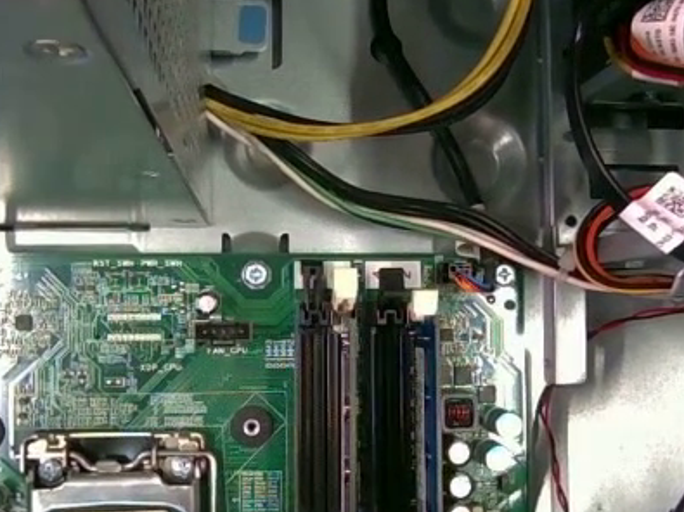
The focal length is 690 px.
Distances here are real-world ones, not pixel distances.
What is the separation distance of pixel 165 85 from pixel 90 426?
0.117 meters

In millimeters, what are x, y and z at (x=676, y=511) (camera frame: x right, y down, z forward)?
(81, 62, 165)

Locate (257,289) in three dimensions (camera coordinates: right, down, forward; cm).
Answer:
(-2.4, 1.0, 19.6)

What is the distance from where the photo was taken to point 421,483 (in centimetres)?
18.2

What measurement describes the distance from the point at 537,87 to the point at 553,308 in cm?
7.0

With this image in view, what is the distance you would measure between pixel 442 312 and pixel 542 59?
0.087 meters

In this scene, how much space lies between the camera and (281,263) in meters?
0.197

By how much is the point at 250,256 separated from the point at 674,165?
0.445 feet

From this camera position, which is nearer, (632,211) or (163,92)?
(163,92)

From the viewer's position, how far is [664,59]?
0.518 ft

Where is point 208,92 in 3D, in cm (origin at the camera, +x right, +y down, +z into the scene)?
(-3.6, -4.4, 18.7)

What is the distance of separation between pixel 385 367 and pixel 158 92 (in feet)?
0.362

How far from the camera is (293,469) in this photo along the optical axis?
193mm

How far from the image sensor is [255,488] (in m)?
0.191

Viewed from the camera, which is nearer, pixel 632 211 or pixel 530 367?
pixel 632 211

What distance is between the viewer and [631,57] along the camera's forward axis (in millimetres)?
166

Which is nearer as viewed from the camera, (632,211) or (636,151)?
(632,211)

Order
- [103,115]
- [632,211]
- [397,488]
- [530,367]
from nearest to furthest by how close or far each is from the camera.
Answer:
[103,115], [632,211], [397,488], [530,367]

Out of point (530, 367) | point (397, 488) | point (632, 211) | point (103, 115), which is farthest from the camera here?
point (530, 367)

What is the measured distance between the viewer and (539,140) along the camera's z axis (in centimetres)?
22.0

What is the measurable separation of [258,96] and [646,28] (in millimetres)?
108

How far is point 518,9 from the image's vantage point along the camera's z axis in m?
0.152

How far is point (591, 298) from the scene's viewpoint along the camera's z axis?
221 millimetres
